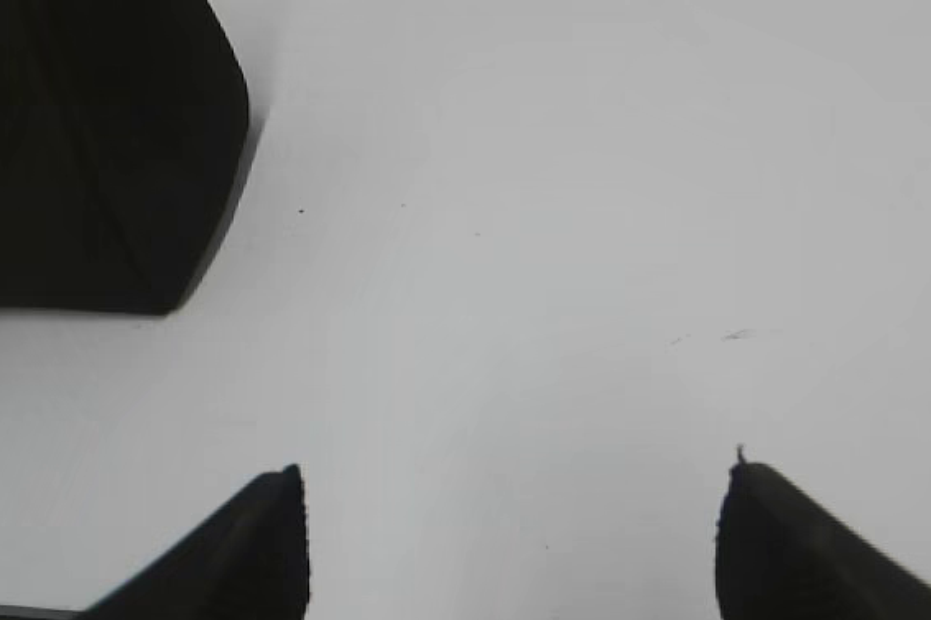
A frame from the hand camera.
Operator: If you want to line up with the bag at <107, 155>, is it a left or a right move?
Robot: left
Operator: Along the line the hand is pointing, how far ahead of the fingertips does the bag at <107, 155> lie in cm? Roughly is fine. Don't use digits.
Robot: twenty-five centimetres
Operator: Homework: given the wrist camera view, must the robot's hand move up or down to point directly at the bag at <107, 155>?
Robot: up
